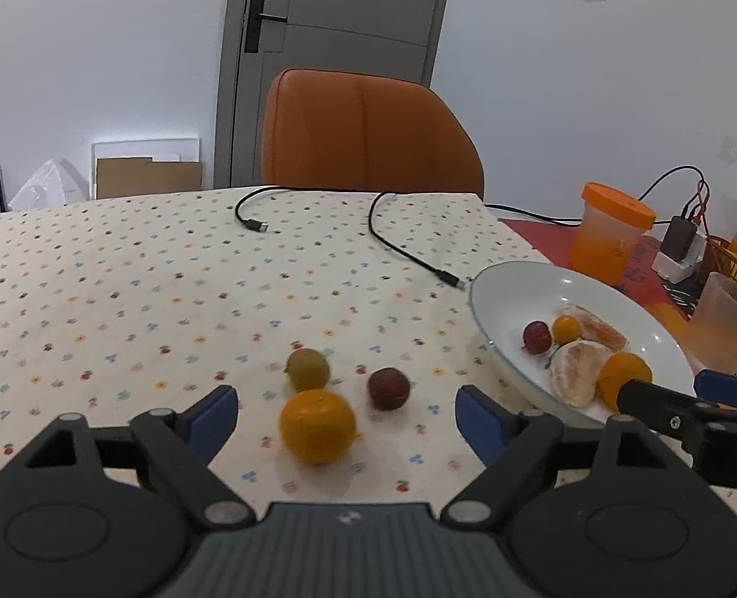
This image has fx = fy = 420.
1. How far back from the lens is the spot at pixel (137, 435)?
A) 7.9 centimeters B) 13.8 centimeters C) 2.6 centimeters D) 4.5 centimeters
A) 7.9 centimeters
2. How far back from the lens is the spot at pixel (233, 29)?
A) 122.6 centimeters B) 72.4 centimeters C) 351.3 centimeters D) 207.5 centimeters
A) 122.6 centimeters
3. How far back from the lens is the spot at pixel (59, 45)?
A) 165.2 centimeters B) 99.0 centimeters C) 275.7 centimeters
B) 99.0 centimeters
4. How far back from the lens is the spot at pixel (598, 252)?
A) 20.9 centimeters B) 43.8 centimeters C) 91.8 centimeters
B) 43.8 centimeters
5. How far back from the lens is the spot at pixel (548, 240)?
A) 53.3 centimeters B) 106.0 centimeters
A) 53.3 centimeters
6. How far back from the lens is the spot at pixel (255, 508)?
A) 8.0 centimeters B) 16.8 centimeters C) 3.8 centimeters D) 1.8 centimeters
B) 16.8 centimeters
